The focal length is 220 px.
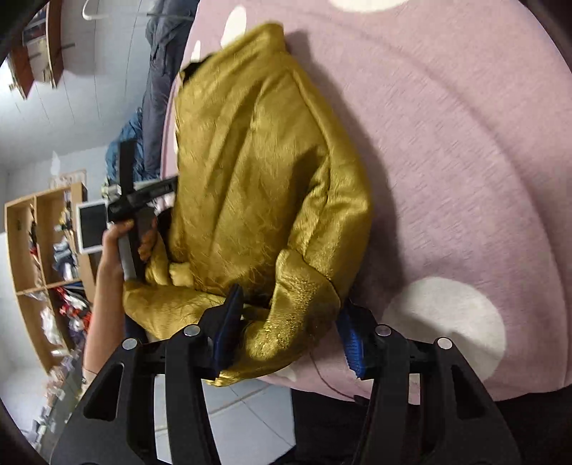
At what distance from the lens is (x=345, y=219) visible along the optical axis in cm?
8.8

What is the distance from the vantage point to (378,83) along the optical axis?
0.082 m

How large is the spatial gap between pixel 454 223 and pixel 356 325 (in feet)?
0.215

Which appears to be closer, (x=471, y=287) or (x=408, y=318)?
(x=471, y=287)

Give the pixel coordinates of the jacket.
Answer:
[257,179]

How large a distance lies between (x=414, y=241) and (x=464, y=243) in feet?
0.092

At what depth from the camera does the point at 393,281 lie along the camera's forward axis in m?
0.115

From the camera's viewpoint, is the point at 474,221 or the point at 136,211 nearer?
the point at 474,221

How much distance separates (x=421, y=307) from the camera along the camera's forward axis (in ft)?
0.340

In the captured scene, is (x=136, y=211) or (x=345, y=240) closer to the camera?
(x=345, y=240)

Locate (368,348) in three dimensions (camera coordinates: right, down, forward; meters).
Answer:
(0.031, 0.042, 0.069)

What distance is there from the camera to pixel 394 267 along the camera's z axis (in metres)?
0.113

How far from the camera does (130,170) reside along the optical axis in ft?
0.805

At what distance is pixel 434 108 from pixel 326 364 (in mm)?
213

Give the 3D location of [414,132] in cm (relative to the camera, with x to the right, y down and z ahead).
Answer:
(5.8, -4.5, 7.9)

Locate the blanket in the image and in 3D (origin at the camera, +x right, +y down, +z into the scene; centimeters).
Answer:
(447, 150), at (6.7, -3.5, 6.9)

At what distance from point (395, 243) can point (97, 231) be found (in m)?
1.667

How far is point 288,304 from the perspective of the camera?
3.76 inches

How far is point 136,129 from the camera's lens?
1397mm
